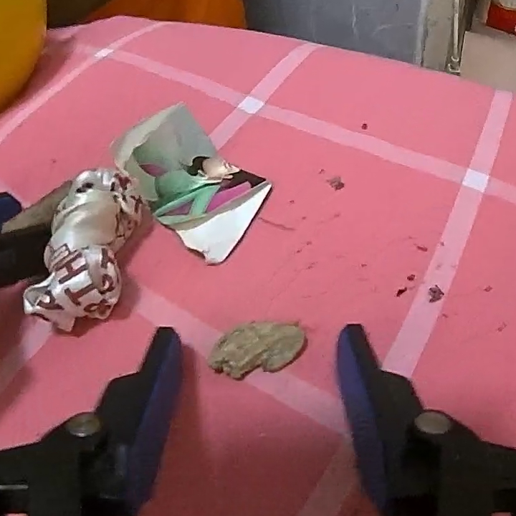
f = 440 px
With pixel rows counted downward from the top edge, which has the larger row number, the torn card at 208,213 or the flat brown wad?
the flat brown wad
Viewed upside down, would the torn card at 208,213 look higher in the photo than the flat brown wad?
no
